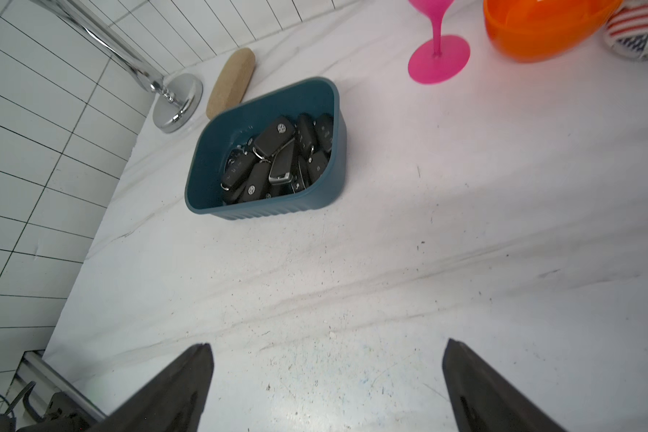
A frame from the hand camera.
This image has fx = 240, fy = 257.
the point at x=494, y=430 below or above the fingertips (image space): below
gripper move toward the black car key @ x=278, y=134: left: 3.1 inches; up: 1.2 inches; forward: 12.5 inches
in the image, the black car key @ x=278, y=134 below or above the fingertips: above
